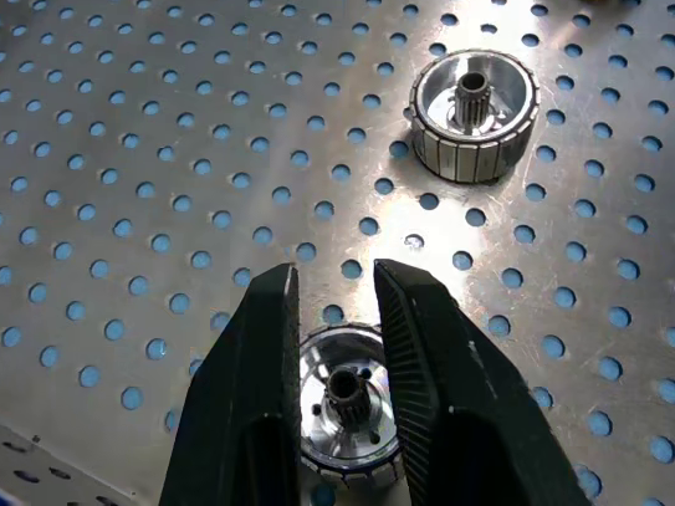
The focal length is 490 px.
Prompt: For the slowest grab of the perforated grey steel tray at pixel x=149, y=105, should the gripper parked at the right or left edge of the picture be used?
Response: right

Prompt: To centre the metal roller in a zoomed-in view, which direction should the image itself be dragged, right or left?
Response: left

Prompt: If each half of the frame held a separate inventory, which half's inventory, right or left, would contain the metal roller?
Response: right

